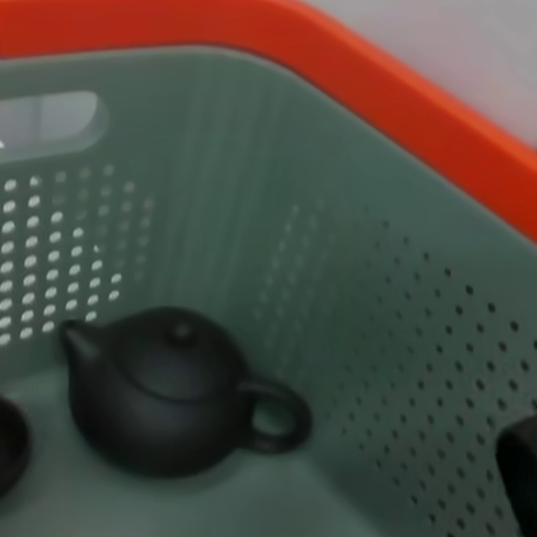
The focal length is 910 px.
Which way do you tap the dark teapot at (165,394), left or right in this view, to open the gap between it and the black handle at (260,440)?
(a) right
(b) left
(b)
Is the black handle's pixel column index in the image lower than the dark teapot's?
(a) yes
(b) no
(b)
